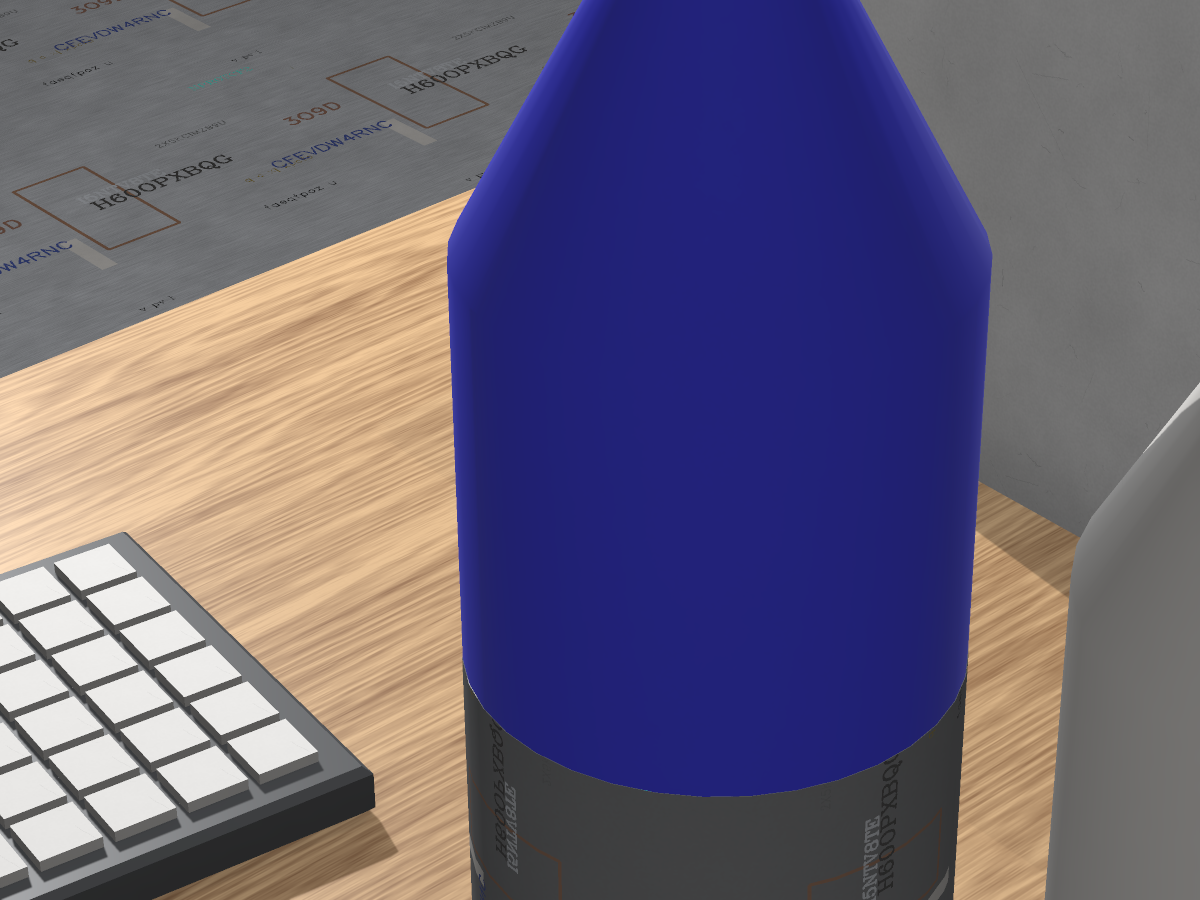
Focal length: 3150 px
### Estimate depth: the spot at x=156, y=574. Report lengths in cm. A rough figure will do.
82

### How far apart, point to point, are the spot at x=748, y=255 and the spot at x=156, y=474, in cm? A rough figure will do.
45

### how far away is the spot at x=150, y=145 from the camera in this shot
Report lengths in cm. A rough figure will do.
305

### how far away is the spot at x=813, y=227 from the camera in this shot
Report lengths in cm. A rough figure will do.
47

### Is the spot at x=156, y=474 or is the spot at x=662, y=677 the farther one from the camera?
spot at x=156, y=474

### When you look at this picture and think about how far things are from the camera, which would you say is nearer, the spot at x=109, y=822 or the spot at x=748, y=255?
spot at x=748, y=255

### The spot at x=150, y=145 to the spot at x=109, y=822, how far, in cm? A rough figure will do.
238

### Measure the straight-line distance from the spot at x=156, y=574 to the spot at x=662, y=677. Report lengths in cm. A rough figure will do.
35

